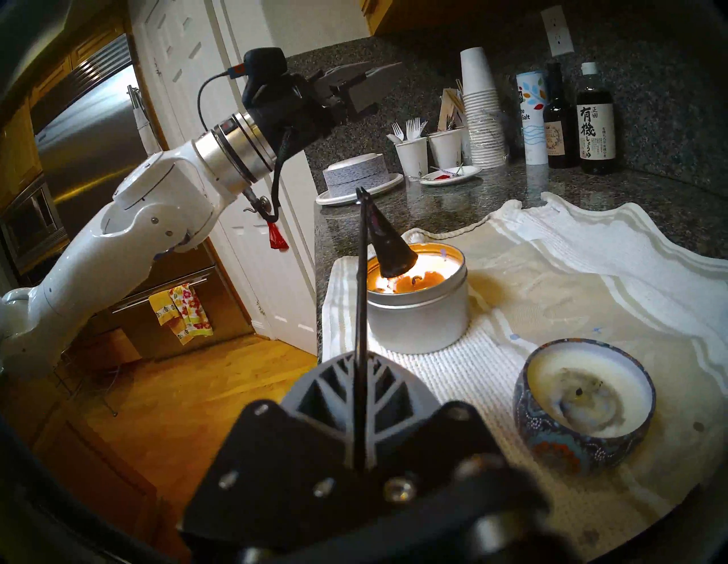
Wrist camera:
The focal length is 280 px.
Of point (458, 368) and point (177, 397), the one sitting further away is point (177, 397).
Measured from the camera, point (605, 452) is 7.8 cm away.
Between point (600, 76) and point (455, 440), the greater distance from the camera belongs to point (600, 76).
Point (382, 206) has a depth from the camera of 62.8 cm.
